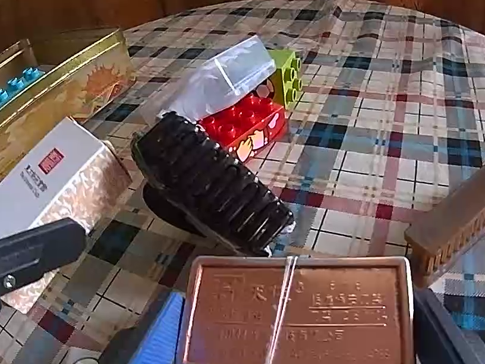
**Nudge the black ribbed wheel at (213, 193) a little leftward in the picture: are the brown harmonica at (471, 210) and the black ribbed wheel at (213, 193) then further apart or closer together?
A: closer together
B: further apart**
B

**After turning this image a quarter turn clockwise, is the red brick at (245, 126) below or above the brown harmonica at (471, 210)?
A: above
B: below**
A

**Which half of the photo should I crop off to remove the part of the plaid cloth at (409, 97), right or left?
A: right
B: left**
A

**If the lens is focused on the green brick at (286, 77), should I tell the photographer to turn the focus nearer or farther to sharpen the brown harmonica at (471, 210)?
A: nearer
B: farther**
A

